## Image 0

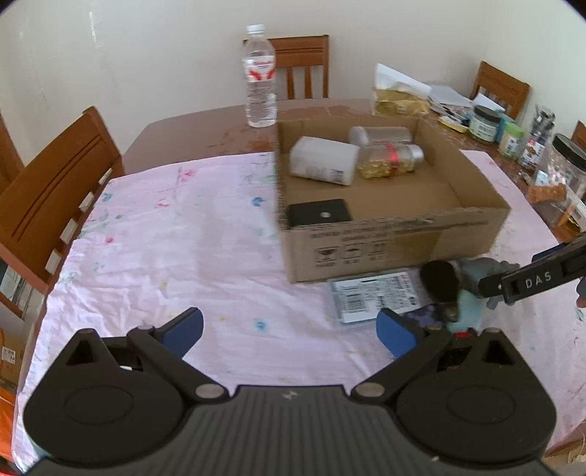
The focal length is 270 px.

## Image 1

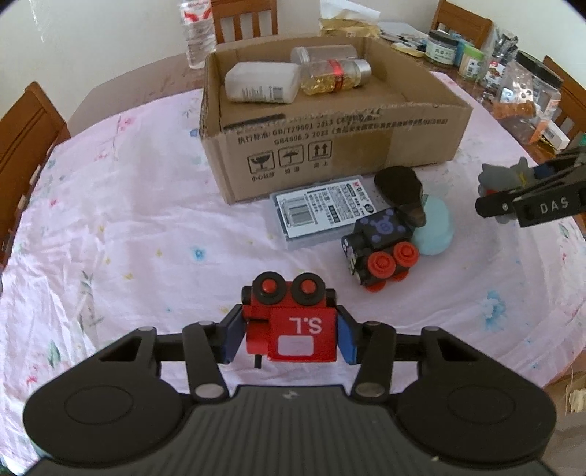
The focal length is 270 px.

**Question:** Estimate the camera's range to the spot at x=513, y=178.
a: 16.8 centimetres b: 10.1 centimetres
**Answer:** a

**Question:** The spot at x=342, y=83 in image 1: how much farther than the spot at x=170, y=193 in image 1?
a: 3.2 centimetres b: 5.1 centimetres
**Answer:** b

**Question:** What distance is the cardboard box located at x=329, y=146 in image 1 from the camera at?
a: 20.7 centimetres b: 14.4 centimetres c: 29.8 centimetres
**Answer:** a

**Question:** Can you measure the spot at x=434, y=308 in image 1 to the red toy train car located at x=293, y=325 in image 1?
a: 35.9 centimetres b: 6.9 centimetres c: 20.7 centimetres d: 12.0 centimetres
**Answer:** d

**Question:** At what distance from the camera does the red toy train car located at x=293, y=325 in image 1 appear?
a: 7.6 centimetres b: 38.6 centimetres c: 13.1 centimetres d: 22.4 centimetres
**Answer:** c

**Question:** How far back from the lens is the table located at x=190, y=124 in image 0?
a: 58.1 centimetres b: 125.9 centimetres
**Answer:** a

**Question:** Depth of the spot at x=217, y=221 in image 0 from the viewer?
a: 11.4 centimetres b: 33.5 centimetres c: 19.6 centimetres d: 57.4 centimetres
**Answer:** b

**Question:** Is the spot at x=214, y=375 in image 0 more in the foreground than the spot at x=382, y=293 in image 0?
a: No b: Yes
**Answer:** b

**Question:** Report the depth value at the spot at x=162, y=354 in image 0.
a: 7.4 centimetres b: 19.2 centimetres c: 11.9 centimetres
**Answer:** a

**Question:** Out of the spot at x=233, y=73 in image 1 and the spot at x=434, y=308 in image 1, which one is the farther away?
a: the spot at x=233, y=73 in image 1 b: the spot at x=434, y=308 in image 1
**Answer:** a

